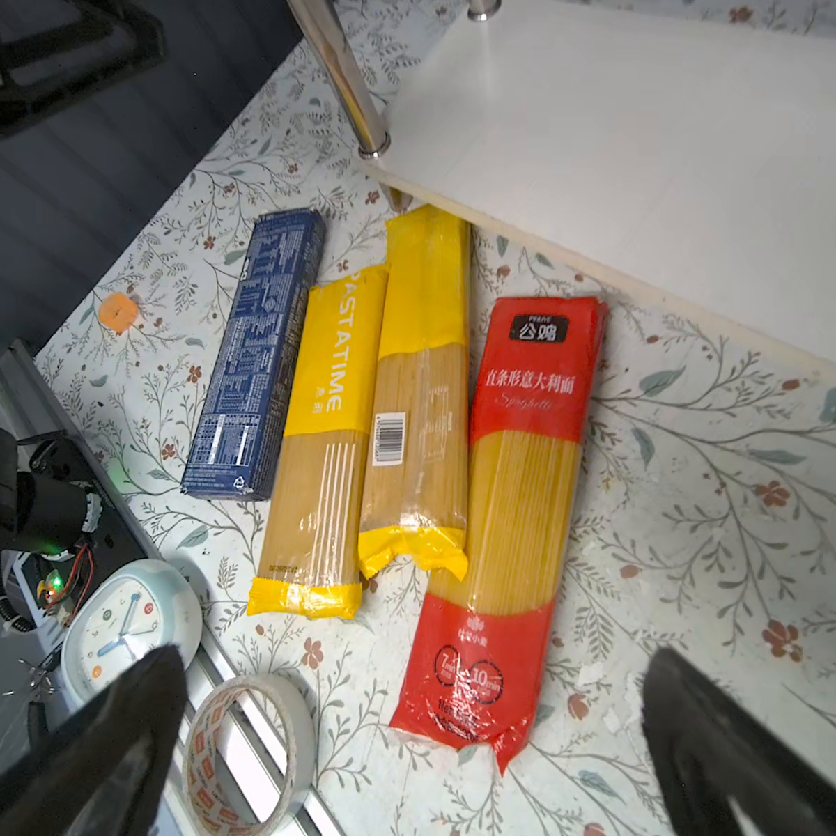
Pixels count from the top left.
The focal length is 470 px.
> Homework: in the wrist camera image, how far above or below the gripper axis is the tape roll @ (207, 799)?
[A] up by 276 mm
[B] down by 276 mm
B
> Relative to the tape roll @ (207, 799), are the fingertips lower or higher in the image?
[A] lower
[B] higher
B
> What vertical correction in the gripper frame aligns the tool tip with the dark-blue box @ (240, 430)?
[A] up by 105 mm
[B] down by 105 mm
B
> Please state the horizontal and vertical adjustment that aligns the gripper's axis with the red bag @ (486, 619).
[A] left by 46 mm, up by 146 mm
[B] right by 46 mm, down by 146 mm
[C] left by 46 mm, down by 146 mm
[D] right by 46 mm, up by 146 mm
B
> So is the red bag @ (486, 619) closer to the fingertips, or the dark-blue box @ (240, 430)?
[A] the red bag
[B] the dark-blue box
A
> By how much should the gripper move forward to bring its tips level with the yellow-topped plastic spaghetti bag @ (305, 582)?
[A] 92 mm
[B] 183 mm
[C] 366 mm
B
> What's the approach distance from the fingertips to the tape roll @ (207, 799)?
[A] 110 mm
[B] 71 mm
A
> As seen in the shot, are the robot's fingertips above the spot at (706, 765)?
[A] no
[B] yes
B
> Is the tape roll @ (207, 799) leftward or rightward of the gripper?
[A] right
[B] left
B
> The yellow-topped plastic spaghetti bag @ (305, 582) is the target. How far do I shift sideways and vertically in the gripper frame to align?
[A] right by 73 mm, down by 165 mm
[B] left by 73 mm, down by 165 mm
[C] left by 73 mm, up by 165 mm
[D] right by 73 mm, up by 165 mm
B
